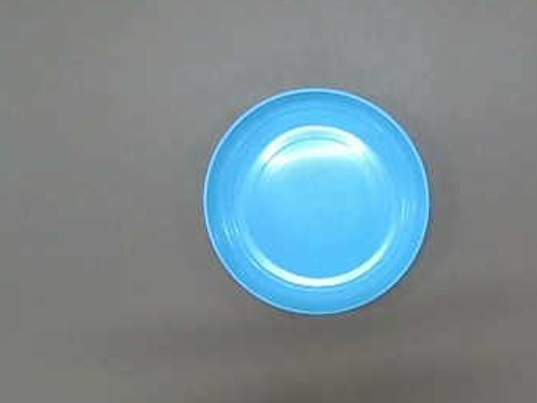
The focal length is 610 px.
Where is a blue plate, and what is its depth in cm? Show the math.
Location: (317, 199)
Endpoints: (204, 202), (429, 202)
Size in pixels = 429 - 204 = 225 px
Physical size ≈ 19.7 cm
Distance from the camera = focal length * physical size / size in pixels = 610 * 19.7 / 225 = 53.4 cm
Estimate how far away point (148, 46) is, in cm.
52.8
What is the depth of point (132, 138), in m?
0.54
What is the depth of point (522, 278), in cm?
57.2
